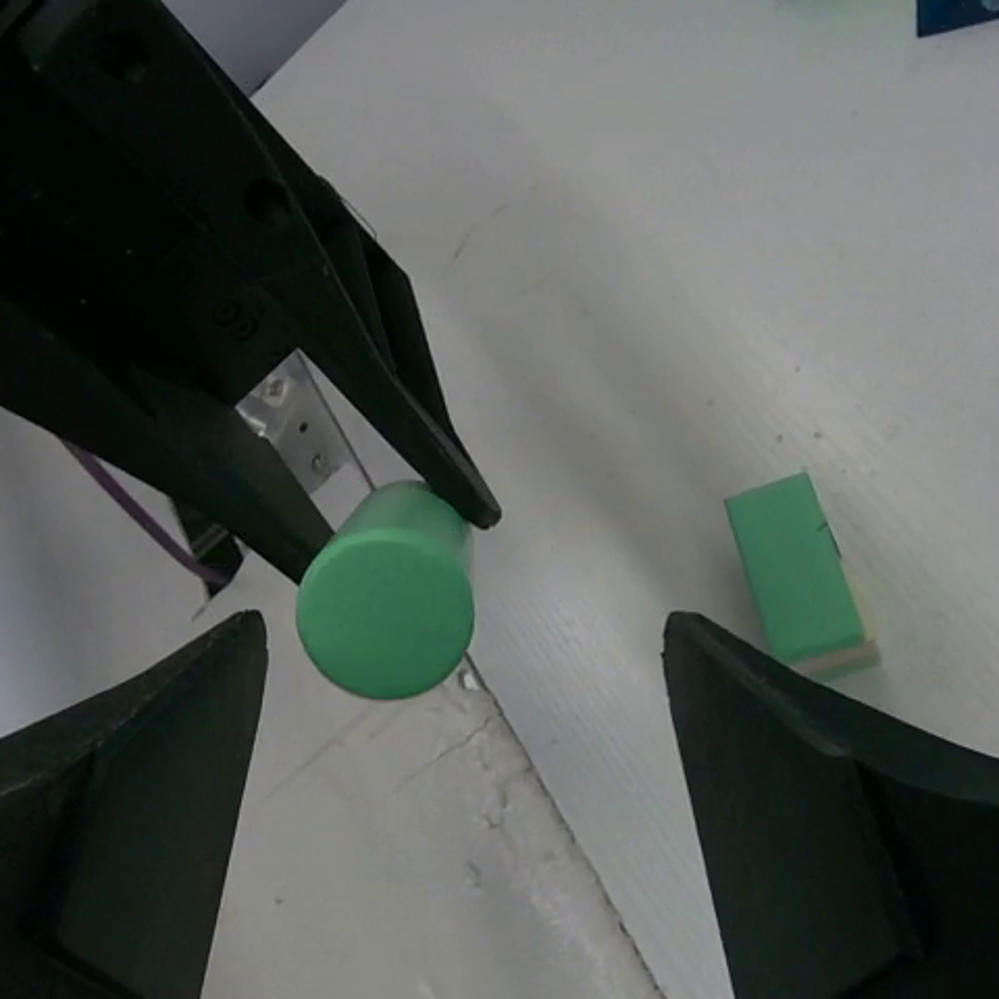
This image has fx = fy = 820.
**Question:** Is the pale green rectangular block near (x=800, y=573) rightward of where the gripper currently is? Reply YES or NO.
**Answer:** YES

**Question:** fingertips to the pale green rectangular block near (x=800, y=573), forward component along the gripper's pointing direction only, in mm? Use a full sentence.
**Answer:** In the gripper's forward direction, the gap from the tips to the pale green rectangular block near (x=800, y=573) measures 74 mm.

